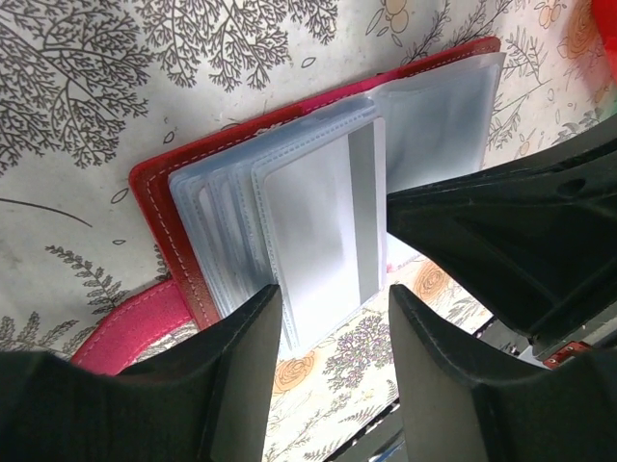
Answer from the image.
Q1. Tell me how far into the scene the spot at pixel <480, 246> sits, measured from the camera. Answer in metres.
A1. Somewhere near 0.158 metres.

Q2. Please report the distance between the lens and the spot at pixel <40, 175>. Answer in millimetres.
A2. Roughly 108 millimetres.

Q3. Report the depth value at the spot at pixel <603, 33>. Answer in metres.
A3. Roughly 0.218 metres.

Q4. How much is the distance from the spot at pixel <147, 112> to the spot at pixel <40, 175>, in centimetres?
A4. My estimate is 3.0 centimetres.

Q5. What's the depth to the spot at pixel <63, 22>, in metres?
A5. 0.096 metres from the camera.

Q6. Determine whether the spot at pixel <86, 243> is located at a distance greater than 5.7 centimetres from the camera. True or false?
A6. True.

